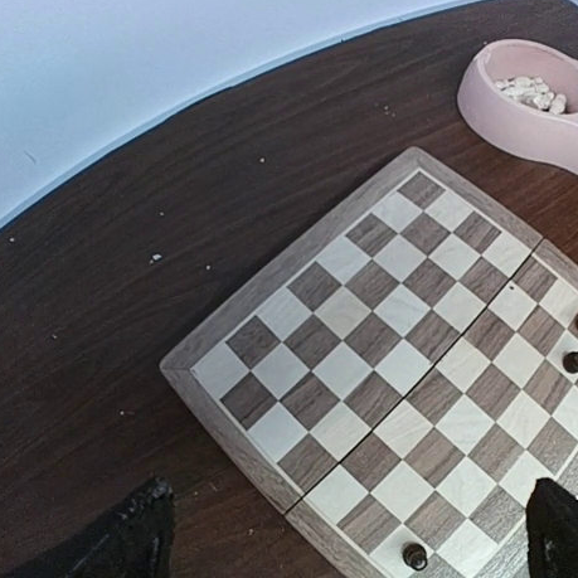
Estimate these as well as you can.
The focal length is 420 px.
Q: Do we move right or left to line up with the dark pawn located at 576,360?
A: The dark pawn located at 576,360? right.
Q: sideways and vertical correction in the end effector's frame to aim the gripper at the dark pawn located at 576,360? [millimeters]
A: You'd move 159 millimeters to the right and 70 millimeters down.
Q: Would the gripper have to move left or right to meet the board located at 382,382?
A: Looks like right.
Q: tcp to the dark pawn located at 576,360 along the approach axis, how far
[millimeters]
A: The dark pawn located at 576,360: 161 millimeters.
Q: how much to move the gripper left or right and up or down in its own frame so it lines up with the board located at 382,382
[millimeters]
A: The in-plane displacement from the gripper axis to the board located at 382,382 amounts to 21 millimeters to the right and 88 millimeters down.
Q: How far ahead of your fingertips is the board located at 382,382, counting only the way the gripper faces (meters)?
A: Close to 0.169 meters.
